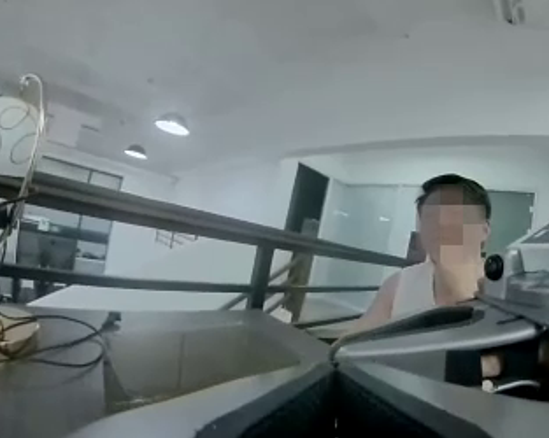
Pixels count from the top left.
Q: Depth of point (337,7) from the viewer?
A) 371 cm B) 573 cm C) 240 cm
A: C
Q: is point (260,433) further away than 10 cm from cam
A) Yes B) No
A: B
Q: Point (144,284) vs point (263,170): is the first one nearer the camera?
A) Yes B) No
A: A
